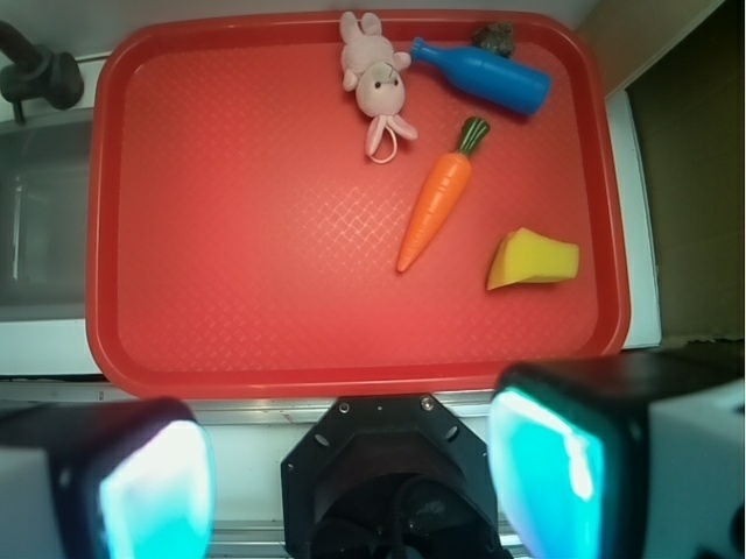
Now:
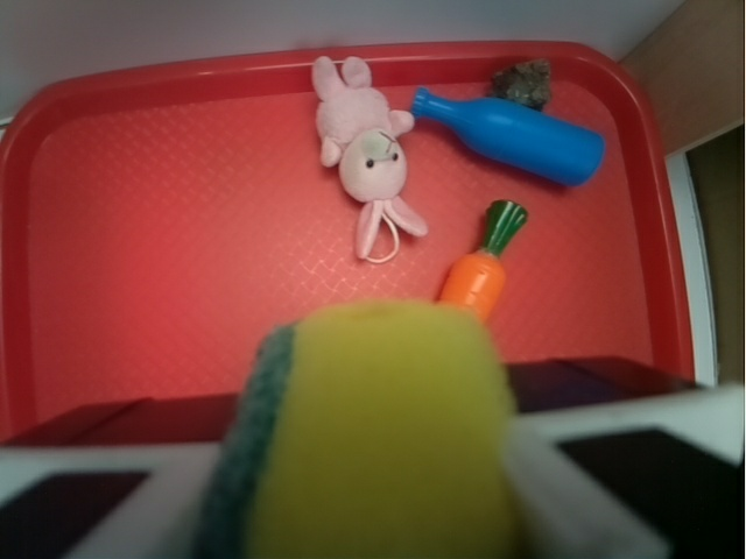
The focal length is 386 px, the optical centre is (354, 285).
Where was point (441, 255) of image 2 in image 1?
[428, 161]
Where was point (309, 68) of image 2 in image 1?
[338, 23]
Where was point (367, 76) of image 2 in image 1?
[379, 27]
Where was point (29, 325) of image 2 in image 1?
[117, 199]
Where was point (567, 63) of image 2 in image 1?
[529, 27]
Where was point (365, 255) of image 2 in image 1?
[371, 153]
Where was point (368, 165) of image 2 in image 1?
[376, 86]
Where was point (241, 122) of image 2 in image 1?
[286, 62]
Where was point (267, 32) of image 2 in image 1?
out of view
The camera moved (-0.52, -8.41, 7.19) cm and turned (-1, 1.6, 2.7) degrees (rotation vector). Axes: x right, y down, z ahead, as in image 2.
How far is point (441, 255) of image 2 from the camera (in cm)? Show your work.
In image 1: (428, 161)
Lens distortion: small
Without the rotation = (428, 161) rotated by (1, -1.6, -2.7) degrees = (411, 151)
Parallax in y = 151 - 255 = -104 px
Pixels from centre = 151 - 285 = -134 px
Depth = (focal length × move down - pixels from centre × move ahead) / parallax = (386 × (-8.41) - (-134) × 7.19) / (-104) = (-3246.26 - (-963.46)) / (-104) = -2282.8 / (-104) = 22.0 cm
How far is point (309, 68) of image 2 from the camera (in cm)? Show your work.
In image 1: (338, 23)
Lens distortion: too large to triangulate
Estimated depth ≈ 20.9 cm
